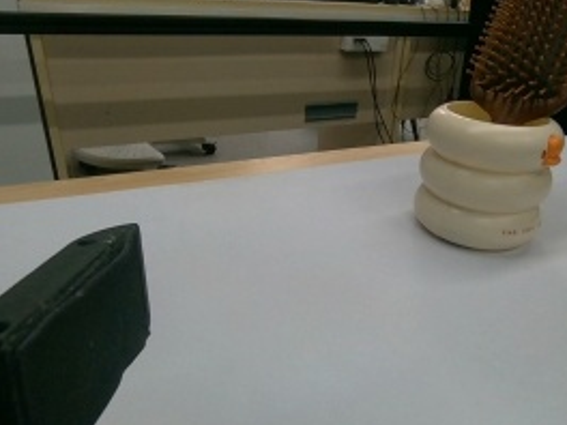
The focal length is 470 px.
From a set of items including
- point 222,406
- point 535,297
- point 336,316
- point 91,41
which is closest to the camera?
point 222,406

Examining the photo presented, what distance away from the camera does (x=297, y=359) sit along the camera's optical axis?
0.816ft

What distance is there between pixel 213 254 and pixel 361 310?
11.7 centimetres

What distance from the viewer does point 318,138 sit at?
1.717 metres

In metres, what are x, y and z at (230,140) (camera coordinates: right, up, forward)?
(-0.247, 0.344, 2.258)

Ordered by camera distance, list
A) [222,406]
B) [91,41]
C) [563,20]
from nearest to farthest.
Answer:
[222,406] < [563,20] < [91,41]

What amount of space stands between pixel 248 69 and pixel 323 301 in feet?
4.280

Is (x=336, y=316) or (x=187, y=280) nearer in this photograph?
(x=336, y=316)

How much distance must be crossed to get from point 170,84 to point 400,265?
1235 millimetres

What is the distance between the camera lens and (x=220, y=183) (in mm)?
459

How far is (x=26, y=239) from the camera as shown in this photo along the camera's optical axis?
0.354 metres

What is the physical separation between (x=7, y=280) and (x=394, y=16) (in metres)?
1.375

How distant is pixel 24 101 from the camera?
4.125ft

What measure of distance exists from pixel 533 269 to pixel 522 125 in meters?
0.109

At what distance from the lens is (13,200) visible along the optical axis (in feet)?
1.489

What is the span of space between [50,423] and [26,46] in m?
1.372

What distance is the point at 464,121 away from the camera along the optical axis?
326 mm

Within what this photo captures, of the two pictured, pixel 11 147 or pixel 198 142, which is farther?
pixel 198 142

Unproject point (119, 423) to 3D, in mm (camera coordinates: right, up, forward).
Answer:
(-73, -94, 212)

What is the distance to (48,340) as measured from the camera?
6.3 centimetres

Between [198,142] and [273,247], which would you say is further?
[198,142]

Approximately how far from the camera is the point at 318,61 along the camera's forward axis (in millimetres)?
1559

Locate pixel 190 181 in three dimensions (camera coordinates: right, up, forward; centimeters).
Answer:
(-9.8, 3.3, 50.2)
